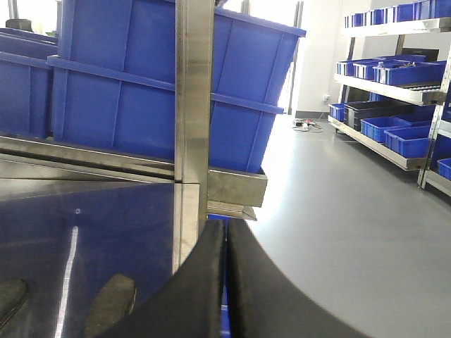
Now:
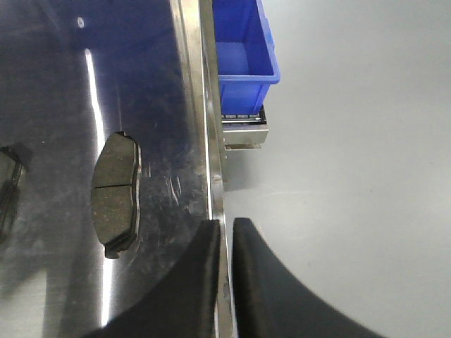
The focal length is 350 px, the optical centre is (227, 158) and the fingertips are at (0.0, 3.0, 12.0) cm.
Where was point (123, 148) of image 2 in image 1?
[124, 284]
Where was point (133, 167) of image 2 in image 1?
[129, 299]
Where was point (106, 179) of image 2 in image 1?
[104, 304]
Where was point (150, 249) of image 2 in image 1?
out of view
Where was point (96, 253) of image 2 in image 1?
out of view
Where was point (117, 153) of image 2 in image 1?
[117, 287]
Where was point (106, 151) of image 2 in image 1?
[107, 285]
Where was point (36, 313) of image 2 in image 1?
out of view
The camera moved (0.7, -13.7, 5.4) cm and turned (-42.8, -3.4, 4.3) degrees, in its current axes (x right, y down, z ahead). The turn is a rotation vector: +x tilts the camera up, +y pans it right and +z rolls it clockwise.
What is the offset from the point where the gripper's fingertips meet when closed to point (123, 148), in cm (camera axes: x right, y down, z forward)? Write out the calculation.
In image 1: (124, 284)
Lens distortion: small
Without the rotation = (124, 284) rotated by (42.8, 3.4, -4.3) degrees = (145, 17)
Disparity in y = 17 - 148 = -131 px
Pixels from centre = 17 - 158 = -141 px
Depth = (focal length · move down - pixels from centre · move ahead) / disparity = (350 · (-13.7) - (-141) · 5.4) / (-131) = (-4795 - (-761.4)) / (-131) = -4033.6 / (-131) = 30.8 cm
Right of the camera = (x - centre x) · depth / focal length = (123 - 227) · 30.8 / 350 = -9.2 cm
Down from the camera = (y - centre y) · depth / focal length = (148 - 158) · 30.8 / 350 = -0.9 cm
From the fingertips = (right, down, depth) - fingertips = (-9.2, -0.9, 30.8) - (0.0, 3.0, 12.0) = (-9.2, -3.9, 18.8) cm
Between the fingers? no
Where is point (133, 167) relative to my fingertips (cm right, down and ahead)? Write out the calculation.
In image 1: (129, 299)
Lens distortion: small
Without the rotation = (129, 299) rotated by (42.8, 3.4, -4.3) degrees = (154, 31)
Disparity in y = 31 - 167 = -136 px
Pixels from centre = 31 - 158 = -127 px
Depth = (focal length · move down - pixels from centre · move ahead) / disparity = (350 · (-13.7) - (-127) · 5.4) / (-136) = (-4795 - (-685.8)) / (-136) = -4109.2 / (-136) = 30.2 cm
Right of the camera = (x - centre x) · depth / focal length = (133 - 227) · 30.2 / 350 = -8.1 cm
Down from the camera = (y - centre y) · depth / focal length = (167 - 158) · 30.2 / 350 = 0.8 cm
From the fingertips = (right, down, depth) - fingertips = (-8.1, 0.8, 30.2) - (0.0, 3.0, 12.0) = (-8.1, -2.2, 18.2) cm
Between the fingers? no
